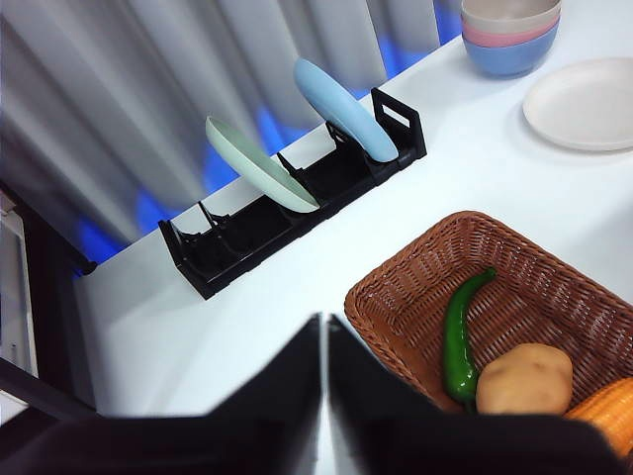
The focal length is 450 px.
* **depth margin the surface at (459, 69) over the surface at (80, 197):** 0.13 meters
